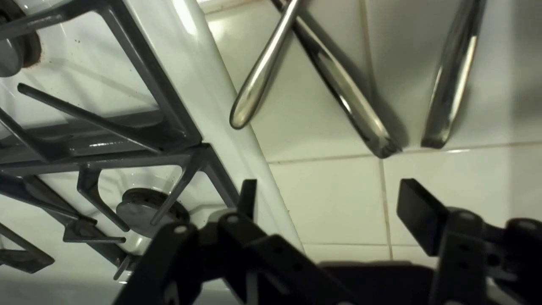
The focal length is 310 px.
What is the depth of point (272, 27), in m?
0.166
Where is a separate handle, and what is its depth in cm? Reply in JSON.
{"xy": [251, 92], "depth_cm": 19.7}
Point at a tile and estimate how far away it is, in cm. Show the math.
Location: (330, 189)
Endpoints: (287, 207), (382, 200)
Size in pixels = sqrt((382 - 287)**2 + (207 - 200)**2) = 95 px
Real size ~ 8.1 cm
Distance from the camera = focal length * real size / size in pixels = 310 * 8.1 / 95 = 26.4 cm
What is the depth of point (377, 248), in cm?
29.3
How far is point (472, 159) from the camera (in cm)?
19.8
